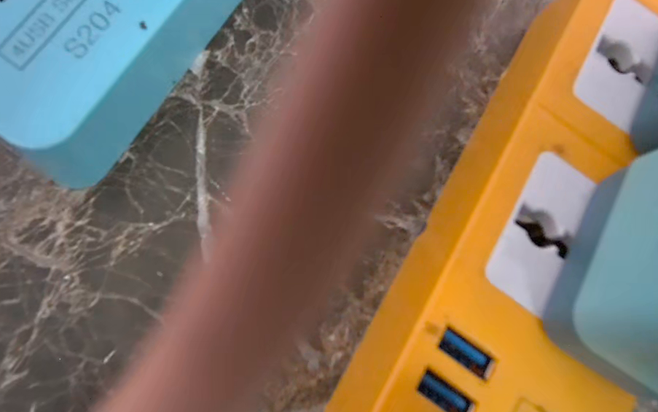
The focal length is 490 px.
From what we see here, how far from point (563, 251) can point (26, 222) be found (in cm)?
13.1

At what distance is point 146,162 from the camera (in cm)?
13.0

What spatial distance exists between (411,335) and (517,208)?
3.7 centimetres

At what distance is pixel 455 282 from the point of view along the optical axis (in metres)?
0.109

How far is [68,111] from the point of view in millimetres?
99

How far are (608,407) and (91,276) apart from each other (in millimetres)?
122

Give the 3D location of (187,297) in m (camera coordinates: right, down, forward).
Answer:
(-0.037, 0.022, 0.126)

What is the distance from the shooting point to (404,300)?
119 millimetres

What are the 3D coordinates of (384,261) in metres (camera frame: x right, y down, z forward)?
(0.015, 0.014, 0.139)

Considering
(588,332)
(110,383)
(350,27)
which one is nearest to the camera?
(588,332)

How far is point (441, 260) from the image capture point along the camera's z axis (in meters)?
0.114

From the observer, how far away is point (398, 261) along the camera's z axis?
0.140 metres

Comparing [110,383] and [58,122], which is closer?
[58,122]

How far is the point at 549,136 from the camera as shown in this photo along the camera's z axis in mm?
120

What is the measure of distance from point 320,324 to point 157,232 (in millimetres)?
49

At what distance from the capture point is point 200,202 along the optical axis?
5.17 inches

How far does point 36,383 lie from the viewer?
4.55 inches

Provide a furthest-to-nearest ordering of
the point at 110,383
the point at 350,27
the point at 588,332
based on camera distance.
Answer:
the point at 350,27, the point at 110,383, the point at 588,332

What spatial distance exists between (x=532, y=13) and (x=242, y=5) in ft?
0.313

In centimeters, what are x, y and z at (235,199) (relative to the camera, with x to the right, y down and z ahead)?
(-2.6, -0.2, 13.3)

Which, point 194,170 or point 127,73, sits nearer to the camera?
point 127,73

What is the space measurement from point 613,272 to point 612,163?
1.40 inches

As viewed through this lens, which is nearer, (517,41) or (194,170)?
(194,170)
